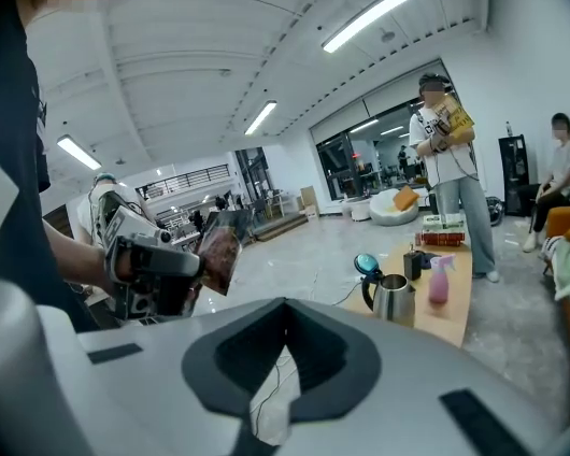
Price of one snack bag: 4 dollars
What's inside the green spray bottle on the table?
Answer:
The spray bottle is pink, not green.
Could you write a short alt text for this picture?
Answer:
A robot's-eye view of a bright white room with people standing and sitting around a wooden table of household items.
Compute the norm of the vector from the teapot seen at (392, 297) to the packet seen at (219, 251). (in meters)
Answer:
0.53 meters
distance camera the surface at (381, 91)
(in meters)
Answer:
2.36 meters
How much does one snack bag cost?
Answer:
One snack bag costs 4 dollars.
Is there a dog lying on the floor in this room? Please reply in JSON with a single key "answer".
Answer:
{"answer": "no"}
